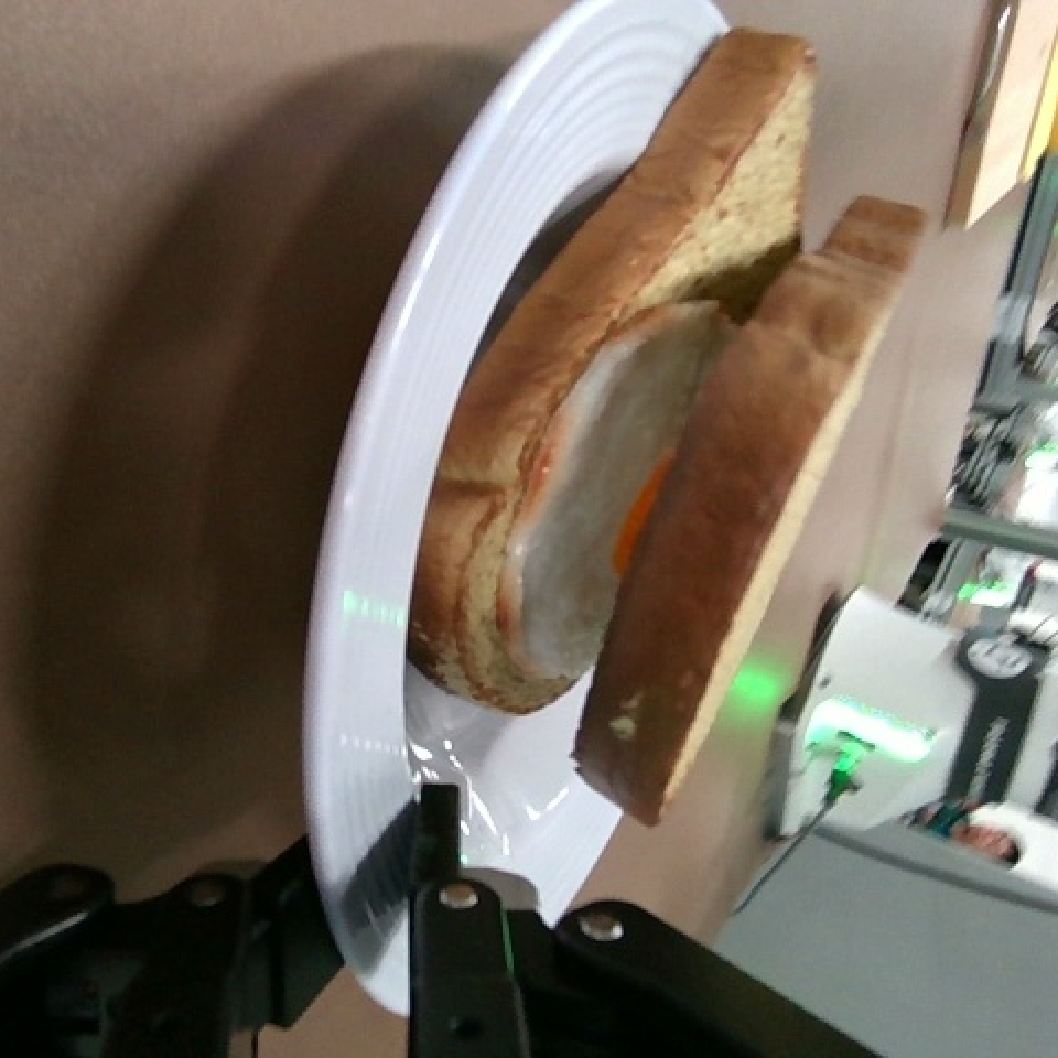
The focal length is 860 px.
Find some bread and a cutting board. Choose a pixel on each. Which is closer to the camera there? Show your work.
Bread: at (768, 417), depth: about 13.5 cm
Cutting board: at (1019, 42), depth: about 63.1 cm
Depths: 13.5 < 63.1
Closer: bread
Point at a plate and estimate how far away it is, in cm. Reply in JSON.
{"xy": [571, 111], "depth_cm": 13.1}
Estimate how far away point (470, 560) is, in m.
0.143
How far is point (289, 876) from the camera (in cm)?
12.3
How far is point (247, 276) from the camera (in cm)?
14.4
